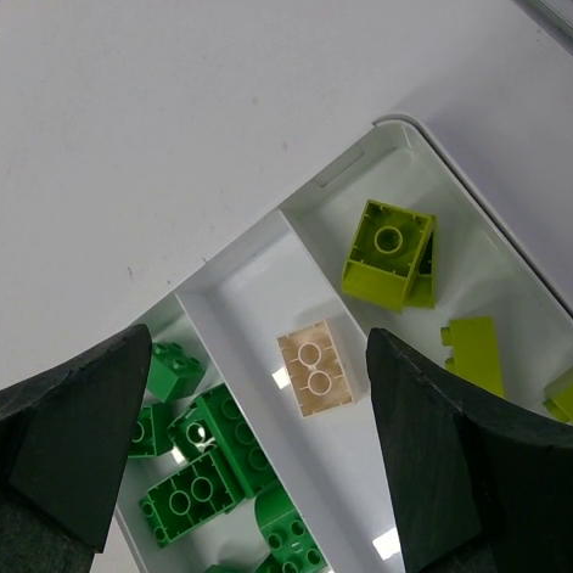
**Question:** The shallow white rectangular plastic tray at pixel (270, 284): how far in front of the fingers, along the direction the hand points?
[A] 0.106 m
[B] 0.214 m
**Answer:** [A]

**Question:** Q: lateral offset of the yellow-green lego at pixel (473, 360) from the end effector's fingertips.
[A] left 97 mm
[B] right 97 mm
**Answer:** [B]

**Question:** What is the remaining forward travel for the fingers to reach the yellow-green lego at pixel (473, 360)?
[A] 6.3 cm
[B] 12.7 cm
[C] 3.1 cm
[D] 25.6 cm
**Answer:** [C]

